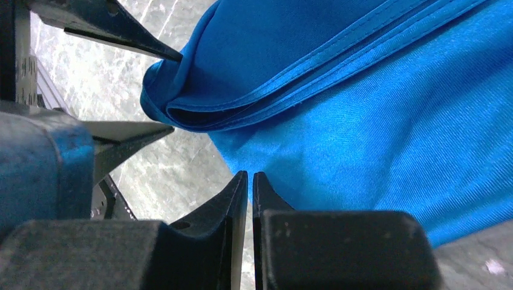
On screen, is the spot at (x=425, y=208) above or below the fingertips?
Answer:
below
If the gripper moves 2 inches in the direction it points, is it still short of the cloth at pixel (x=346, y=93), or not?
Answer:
no
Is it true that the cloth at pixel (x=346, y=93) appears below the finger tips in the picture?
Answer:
no
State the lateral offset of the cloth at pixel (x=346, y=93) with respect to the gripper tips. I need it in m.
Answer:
0.048 metres right
